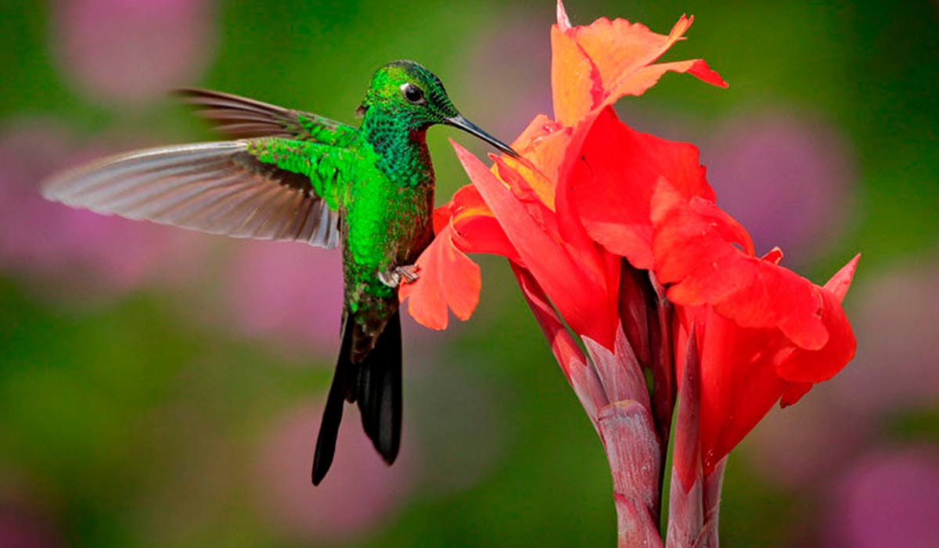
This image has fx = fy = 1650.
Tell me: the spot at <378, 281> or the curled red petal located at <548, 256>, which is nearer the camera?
the curled red petal located at <548, 256>
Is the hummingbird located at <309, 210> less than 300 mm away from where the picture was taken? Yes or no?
no
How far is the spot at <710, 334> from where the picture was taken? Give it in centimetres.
35.9 cm
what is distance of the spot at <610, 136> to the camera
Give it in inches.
13.8 in
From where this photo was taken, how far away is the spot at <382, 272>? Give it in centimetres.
45.1 cm
